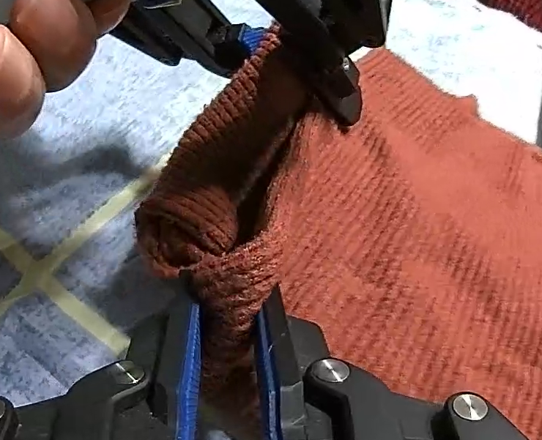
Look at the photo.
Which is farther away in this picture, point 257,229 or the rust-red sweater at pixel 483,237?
the rust-red sweater at pixel 483,237
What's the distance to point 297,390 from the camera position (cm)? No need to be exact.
8 cm
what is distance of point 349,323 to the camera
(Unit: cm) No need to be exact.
14 cm
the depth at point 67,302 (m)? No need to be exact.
0.14 m
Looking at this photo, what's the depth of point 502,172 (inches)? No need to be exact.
8 in
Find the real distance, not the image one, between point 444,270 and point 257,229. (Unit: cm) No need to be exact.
7 cm
